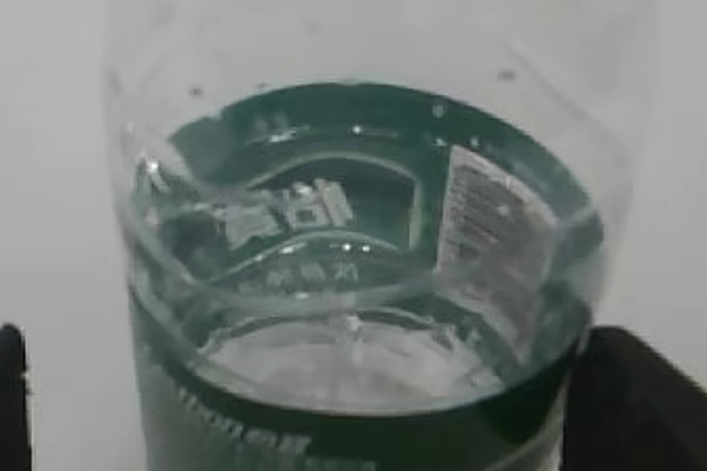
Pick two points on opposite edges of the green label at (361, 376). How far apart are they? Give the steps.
Real size ≈ 5.2 cm
Opposite edges: (133, 321), (557, 423)
Size in pixels = √((557 - 133)² + (423 - 321)²) = 436 px
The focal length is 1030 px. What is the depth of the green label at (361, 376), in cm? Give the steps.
Depth = focal length × real size / size in pixels = 1030 × 5.2 / 436 = 12.3 cm
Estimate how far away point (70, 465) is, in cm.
19.4
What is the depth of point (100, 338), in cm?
21.7
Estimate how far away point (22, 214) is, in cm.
24.5
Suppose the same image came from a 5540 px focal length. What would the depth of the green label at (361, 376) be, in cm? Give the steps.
Depth = focal length × real size / size in pixels = 5540 × 5.2 / 436 = 66.1 cm
